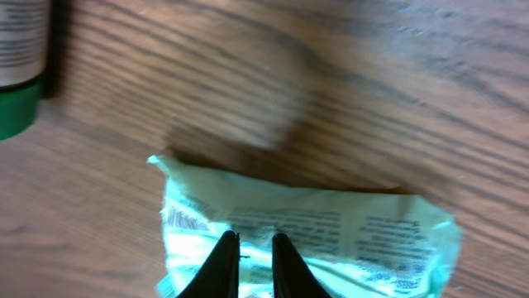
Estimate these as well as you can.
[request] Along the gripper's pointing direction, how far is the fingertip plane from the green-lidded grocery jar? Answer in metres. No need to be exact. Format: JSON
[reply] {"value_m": 0.03}
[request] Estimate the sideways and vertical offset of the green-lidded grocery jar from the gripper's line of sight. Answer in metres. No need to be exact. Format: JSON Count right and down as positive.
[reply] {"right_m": -0.08, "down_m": -0.08}
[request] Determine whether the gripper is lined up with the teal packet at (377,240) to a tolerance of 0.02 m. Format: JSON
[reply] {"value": false}
